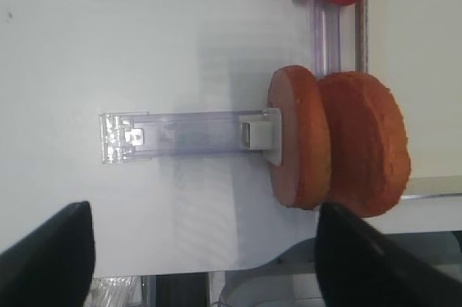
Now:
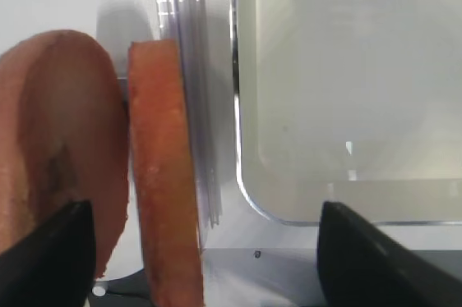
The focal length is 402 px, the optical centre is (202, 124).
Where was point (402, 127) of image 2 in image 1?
[446, 141]
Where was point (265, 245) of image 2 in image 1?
hidden
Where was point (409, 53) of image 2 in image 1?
[445, 97]
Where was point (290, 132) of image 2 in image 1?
hidden
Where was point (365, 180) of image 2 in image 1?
[428, 177]
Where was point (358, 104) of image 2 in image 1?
[420, 127]
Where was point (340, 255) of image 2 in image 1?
on the gripper
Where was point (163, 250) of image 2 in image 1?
[396, 152]
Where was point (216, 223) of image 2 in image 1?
hidden
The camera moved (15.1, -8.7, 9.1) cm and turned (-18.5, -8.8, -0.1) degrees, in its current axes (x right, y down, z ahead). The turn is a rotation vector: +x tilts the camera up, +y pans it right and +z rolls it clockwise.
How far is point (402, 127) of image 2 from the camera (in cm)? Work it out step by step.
Match in image 1: (446, 141)
Lens distortion: small
With the camera's turn undone = (446, 141) rotated by (18.5, 8.8, 0.1) degrees = (554, 2)
Shift in x = 554 − 402 = 152 px
Pixels from centre = 554 − 202 = 352 px
Depth = (focal length × move right − pixels from centre × move ahead) ÷ shift = (402 × 15.1 − 352 × 9.1) ÷ 152 = (6070.2 − 3203.2) ÷ 152 = 2867 ÷ 152 = 18.9 cm
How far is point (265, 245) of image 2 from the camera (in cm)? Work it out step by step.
Match in image 1: hidden, so can't triangulate
Depth by eye ≈ 22.9 cm
